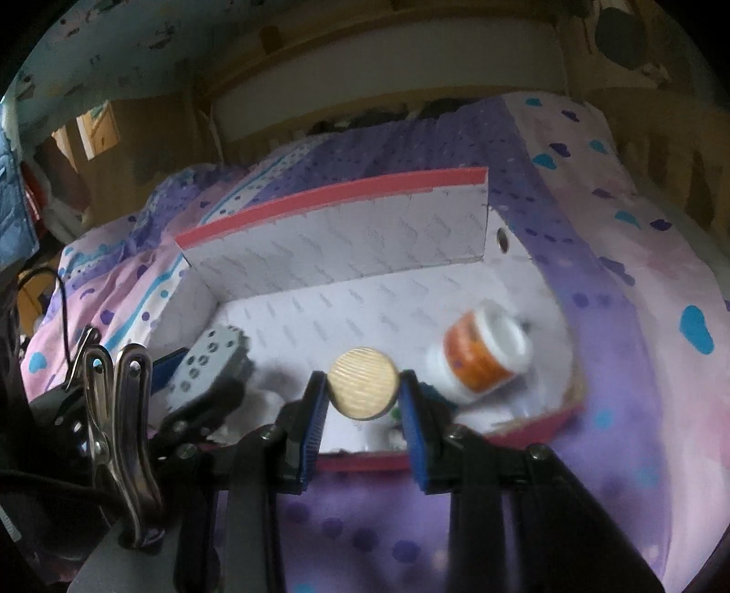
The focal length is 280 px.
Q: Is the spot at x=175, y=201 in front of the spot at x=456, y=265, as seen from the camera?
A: Nope
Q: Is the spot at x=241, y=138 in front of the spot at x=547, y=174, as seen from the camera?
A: Nope
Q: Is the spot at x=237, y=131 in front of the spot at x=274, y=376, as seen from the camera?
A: Nope
